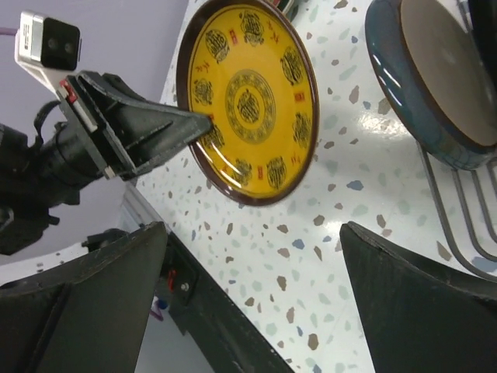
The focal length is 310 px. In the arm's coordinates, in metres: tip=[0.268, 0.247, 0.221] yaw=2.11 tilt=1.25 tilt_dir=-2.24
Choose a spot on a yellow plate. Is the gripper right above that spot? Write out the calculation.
Yellow plate: at (245, 74)
Spot straight below the gripper: (413, 242)
Error right in the image ≈ -0.042 m
Error up in the image ≈ 0.118 m
Image right, in the arm's axes = (cos(yaw), sin(yaw)) = (cos(2.11), sin(2.11)) = (-0.513, 0.858)
Image up, in the arm's axes = (-sin(yaw), cos(yaw)) = (-0.858, -0.513)
Move = error right × image right + error up × image up = -0.042 × (-0.513, 0.858) + 0.118 × (-0.858, -0.513) = (-0.080, -0.097) m
New position = tip + move = (0.268, 0.247) + (-0.080, -0.097) = (0.188, 0.150) m
Length of the move = √((-0.080)² + (-0.097)²) = 0.126 m
Lined up (within 0.02 m)? 0.126 ≥ 0.02, so no
